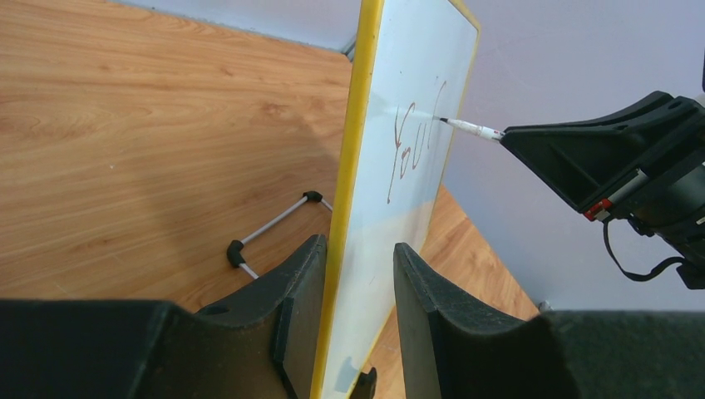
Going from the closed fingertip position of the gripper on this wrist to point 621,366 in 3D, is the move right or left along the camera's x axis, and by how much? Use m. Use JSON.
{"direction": "right", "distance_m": 0.024}

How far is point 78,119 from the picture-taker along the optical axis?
10.82 inches

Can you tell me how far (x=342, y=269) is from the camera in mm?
151

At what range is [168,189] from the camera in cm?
29.6

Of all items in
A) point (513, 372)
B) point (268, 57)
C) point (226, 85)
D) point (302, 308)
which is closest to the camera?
point (513, 372)

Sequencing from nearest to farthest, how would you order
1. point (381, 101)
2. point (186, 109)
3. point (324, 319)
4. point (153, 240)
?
point (381, 101), point (324, 319), point (153, 240), point (186, 109)

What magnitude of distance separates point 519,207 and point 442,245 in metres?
0.279

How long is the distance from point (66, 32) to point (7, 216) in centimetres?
19.5

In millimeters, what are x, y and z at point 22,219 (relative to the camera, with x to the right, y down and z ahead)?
(-204, 10, 215)

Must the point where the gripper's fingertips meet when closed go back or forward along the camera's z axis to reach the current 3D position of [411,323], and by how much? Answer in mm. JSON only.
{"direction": "back", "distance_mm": 59}

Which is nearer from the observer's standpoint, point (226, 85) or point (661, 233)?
point (661, 233)

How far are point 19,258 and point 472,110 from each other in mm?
746

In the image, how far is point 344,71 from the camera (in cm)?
73.3

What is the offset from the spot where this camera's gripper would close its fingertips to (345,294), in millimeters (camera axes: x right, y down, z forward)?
(-5, 23, 16)

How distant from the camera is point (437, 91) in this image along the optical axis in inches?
9.13

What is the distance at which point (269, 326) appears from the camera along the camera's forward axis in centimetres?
6.5

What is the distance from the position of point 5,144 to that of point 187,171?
11.8 cm

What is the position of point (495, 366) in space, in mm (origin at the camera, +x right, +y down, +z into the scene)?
(17, 20, 45)

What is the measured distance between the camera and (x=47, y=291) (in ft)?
0.669

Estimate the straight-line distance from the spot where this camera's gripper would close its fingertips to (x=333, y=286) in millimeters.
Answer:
19

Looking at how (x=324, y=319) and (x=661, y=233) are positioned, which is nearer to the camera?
(x=324, y=319)

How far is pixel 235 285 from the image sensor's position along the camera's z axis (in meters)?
0.290

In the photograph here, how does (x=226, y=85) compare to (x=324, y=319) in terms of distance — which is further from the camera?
(x=226, y=85)

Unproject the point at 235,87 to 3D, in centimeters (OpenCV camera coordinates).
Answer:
(-15.3, -14.3, 44.3)

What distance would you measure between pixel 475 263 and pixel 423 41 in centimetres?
53.7

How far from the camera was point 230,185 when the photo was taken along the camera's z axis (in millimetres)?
347

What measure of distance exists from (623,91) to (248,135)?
655 millimetres
